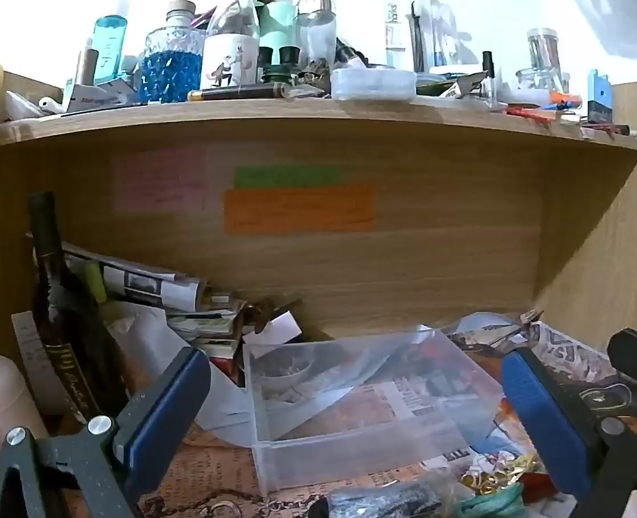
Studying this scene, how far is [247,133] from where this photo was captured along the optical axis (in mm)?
371

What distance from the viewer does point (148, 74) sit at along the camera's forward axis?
0.830 ft

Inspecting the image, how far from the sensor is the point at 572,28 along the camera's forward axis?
15.33 inches

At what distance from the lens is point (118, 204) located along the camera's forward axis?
44.2 centimetres

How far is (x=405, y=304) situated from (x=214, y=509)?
39.9 cm

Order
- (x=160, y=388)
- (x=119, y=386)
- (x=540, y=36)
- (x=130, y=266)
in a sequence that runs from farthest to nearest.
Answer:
(x=540, y=36) → (x=130, y=266) → (x=119, y=386) → (x=160, y=388)

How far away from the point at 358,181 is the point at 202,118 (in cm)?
27.8

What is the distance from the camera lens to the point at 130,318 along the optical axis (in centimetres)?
32.8

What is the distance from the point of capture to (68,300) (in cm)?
25.8

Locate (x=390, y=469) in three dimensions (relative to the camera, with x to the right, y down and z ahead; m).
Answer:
(0.066, 0.211, 0.300)

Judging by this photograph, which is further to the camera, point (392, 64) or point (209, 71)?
point (392, 64)

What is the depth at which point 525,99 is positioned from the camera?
0.998 feet

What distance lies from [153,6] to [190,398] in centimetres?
55.2

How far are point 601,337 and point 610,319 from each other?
3.6 centimetres

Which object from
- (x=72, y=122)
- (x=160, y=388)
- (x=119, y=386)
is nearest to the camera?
(x=160, y=388)

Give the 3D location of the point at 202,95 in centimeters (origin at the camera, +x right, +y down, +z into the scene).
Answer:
(-9.1, -12.2, 23.7)

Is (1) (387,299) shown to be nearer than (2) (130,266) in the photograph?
No

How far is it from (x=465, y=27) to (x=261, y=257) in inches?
19.31

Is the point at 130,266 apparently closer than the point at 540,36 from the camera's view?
Yes

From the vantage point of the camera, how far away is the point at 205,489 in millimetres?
275

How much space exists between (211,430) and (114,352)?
13.7 centimetres

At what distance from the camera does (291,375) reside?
0.43 meters

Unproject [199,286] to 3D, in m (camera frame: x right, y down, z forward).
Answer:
(-0.141, 0.033, 0.399)
